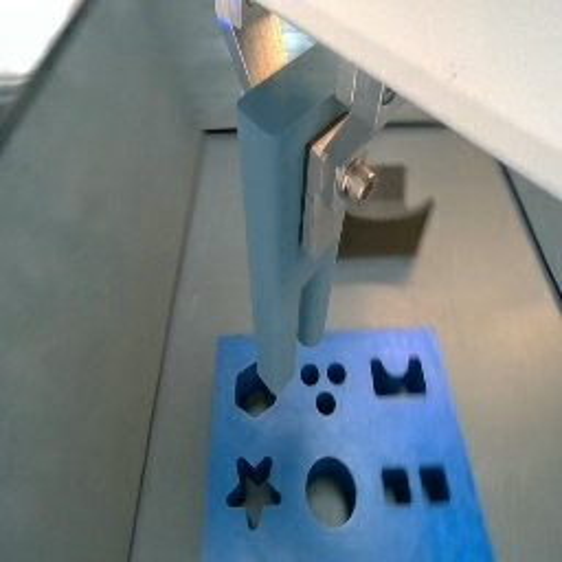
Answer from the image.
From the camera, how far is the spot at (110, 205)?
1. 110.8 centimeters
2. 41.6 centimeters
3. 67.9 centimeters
2
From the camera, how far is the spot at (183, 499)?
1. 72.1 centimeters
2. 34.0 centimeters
2
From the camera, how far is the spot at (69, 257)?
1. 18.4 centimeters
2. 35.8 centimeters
2
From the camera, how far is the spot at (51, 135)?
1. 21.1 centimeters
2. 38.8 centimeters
2
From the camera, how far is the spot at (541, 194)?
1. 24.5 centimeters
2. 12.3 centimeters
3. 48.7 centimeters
3
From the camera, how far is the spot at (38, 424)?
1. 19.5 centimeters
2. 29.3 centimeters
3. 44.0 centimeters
2
